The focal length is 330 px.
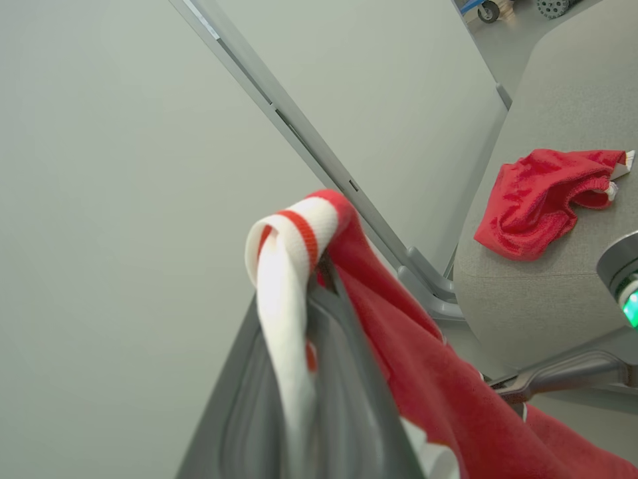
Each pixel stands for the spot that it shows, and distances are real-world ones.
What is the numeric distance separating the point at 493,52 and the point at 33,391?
2.906 metres

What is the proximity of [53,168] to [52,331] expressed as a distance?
21.8 centimetres

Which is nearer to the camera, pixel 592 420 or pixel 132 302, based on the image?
pixel 132 302

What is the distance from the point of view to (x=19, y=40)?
1.281ft

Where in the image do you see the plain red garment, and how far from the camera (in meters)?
(535, 199), 0.448 meters

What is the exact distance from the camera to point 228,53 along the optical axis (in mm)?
613

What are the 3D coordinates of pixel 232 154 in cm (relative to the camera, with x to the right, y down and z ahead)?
(-15.8, -15.7, 59.1)

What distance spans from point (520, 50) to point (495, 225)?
215.3 centimetres

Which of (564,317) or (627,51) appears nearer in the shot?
(564,317)

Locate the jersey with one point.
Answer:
[397, 346]

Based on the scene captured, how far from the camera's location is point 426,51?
1.011m

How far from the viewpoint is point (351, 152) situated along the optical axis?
0.782 meters

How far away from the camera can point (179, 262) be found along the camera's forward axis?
0.511 meters

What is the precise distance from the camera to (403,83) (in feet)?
3.023

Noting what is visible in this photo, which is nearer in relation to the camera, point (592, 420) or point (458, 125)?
point (592, 420)

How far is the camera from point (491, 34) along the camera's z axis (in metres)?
2.584

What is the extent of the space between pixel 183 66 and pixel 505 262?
61.6cm

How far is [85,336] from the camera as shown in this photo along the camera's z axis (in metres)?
0.418

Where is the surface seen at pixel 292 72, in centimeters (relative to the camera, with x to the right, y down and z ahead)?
(-5.6, -36.0, 69.5)

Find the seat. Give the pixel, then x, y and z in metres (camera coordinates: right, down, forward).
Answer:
[596,80], at (0.489, -0.280, 0.591)
